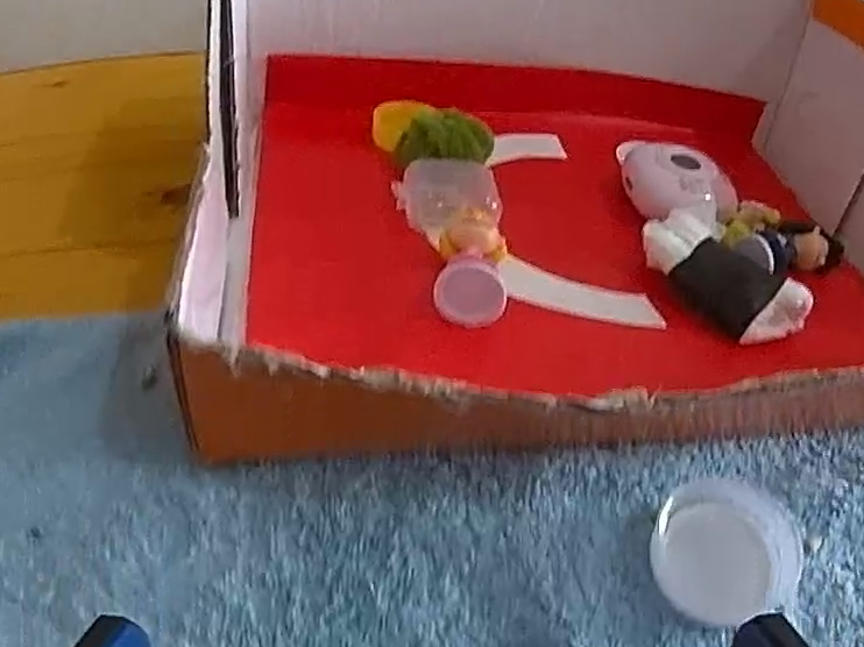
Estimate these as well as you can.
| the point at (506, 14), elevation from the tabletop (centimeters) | 4.9 |
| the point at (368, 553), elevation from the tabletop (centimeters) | 0.0 |
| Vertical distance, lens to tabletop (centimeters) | 15.0 |
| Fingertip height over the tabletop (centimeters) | 2.8 |
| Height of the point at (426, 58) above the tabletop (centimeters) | 2.6 |
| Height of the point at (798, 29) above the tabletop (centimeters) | 6.6 |
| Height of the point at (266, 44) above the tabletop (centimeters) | 3.6 |
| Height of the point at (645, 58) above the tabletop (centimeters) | 3.4 |
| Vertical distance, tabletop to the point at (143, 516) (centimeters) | 0.0 |
